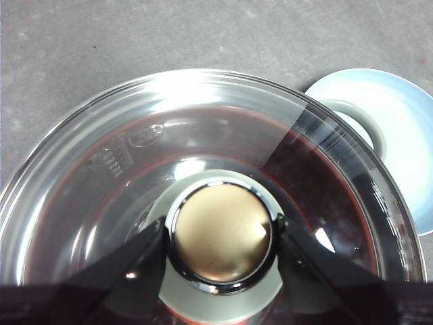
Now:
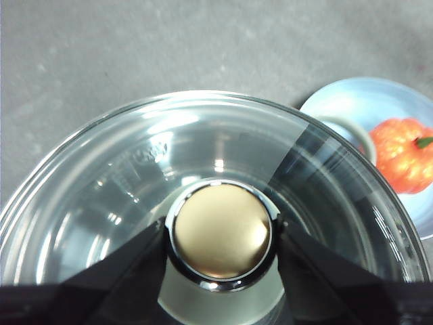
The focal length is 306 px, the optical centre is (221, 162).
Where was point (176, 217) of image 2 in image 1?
moved
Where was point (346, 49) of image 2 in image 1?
[348, 37]
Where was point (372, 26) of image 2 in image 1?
[376, 15]
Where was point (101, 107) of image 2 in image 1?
[89, 83]
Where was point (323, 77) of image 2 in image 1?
[325, 65]
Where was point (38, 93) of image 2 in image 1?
[19, 63]
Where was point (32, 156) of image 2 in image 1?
[11, 132]
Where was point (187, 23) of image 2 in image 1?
out of view
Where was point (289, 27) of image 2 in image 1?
[291, 9]
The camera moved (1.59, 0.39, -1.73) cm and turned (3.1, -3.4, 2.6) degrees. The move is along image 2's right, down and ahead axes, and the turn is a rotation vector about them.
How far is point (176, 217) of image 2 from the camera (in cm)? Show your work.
Match in image 1: it moved, so can't triangulate
Estimated depth ≈ 11.5 cm
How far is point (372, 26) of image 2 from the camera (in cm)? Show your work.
Match in image 1: (376, 15)
Lens distortion: small
Without the rotation = (376, 15) rotated by (-3.1, 3.4, -2.6) degrees = (389, 23)
Disparity in x = 389 - 372 = 17 px
Pixels from centre = 389 - 221 = 168 px
Depth = (focal length · move right - pixels from centre · move ahead) / disparity = (306 · 1.59 - 168 · (-1.73)) / 17 = (486.54 - (-290.64)) / 17 = 777.18 / 17 = 45.7 cm
